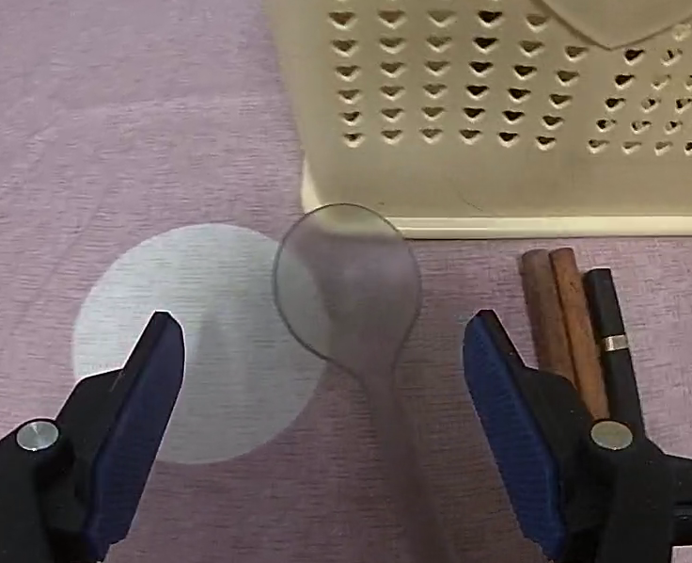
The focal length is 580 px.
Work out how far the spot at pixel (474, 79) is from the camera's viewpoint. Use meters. 0.108
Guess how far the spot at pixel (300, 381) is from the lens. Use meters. 0.142
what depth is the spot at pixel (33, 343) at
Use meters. 0.149
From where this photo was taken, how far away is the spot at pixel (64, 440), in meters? 0.076
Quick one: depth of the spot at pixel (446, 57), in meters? 0.103
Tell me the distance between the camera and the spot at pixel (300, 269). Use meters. 0.156
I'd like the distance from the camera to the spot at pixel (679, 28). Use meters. 0.090
